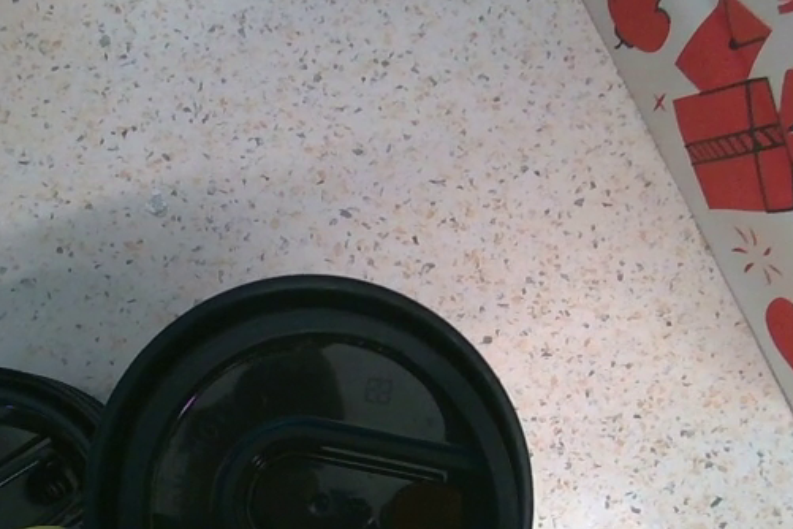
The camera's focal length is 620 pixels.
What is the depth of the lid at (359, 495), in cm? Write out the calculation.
Real span: about 8.3 cm
Opposite edges: (87, 495), (531, 495)
Apparent span = 531 - 87 = 444 px
Depth = focal length * real span / apparent span = 620 * 8.3 / 444 = 11.6 cm
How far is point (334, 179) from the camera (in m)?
0.244
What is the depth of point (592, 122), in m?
0.258
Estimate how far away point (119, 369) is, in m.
0.227
